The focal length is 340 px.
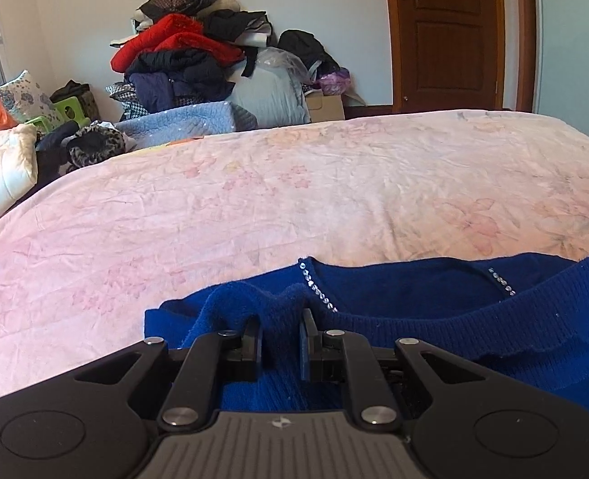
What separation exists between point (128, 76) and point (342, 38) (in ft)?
4.483

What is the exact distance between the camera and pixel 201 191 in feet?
1.550

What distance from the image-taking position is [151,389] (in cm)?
7.3

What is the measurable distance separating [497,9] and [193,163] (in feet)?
8.118

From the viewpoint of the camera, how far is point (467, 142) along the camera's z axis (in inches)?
20.00

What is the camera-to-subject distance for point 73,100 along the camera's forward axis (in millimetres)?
1858

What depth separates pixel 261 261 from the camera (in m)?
0.338

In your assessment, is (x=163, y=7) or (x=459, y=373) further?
(x=163, y=7)

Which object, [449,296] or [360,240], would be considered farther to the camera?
[360,240]

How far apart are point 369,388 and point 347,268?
0.247 m

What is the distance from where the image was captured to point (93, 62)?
1.991 metres

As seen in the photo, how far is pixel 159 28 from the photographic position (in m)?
1.331

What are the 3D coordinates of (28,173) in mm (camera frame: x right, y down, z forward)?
(-559, -137, 542)

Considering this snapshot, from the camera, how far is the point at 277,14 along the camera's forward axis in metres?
1.853

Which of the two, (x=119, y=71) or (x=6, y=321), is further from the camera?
(x=119, y=71)

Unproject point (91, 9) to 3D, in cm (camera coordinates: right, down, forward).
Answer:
(-147.9, -170.1, 173.0)

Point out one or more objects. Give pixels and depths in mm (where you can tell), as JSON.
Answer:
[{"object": "brown door", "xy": [442, 20], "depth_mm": 1786}, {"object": "pink floral bedspread", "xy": [284, 188], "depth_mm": 453}, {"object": "royal blue knit sweater", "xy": [487, 319]}]

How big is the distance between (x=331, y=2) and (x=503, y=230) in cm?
211.1
